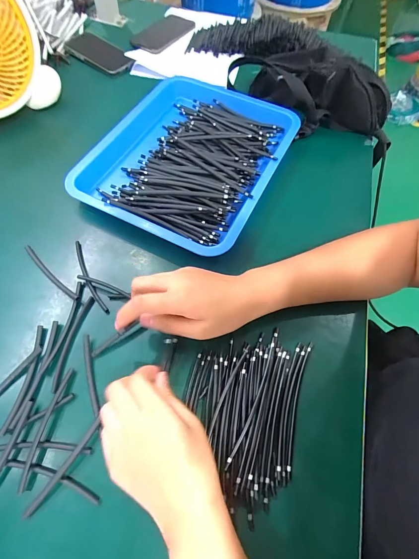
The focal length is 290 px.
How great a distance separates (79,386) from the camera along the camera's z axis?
0.320 m

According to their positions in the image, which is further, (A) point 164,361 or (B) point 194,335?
(A) point 164,361

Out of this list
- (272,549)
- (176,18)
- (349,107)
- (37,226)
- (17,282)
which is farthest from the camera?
(176,18)

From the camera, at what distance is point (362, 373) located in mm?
334

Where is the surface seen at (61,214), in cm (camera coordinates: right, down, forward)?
(-23.0, -10.0, 45.0)

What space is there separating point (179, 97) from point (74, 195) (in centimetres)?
29.0

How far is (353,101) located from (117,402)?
0.611 metres

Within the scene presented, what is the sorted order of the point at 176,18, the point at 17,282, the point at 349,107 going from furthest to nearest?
the point at 176,18, the point at 349,107, the point at 17,282

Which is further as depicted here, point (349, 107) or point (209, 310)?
point (349, 107)

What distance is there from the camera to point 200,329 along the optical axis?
296mm

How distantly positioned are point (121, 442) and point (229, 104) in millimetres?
543

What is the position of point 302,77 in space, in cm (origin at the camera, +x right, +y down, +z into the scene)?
(15.8, -34.2, 49.1)

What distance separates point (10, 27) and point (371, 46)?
0.745m

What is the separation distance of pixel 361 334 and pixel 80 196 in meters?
0.410

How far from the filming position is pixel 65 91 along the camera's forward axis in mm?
565

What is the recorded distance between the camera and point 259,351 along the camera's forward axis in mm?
333

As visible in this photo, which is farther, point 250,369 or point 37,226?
point 37,226

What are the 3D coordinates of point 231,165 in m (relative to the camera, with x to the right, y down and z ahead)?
(0.033, -0.168, 0.427)

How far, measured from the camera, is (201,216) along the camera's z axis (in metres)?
0.410

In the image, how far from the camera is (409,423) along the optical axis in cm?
24.1

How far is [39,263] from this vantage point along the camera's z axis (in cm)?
38.8

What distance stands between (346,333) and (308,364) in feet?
0.205

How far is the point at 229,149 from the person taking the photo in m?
0.463
